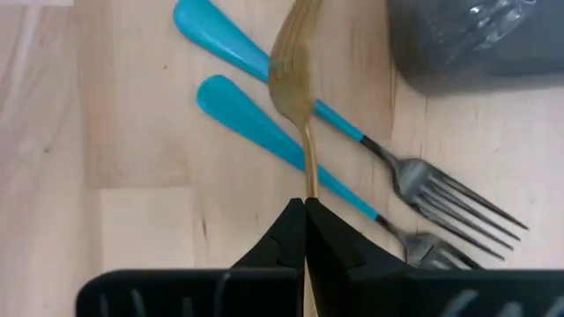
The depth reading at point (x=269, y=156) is 0.131 m.
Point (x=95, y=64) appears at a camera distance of 0.124 m.
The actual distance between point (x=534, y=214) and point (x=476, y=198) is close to 0.032 m.
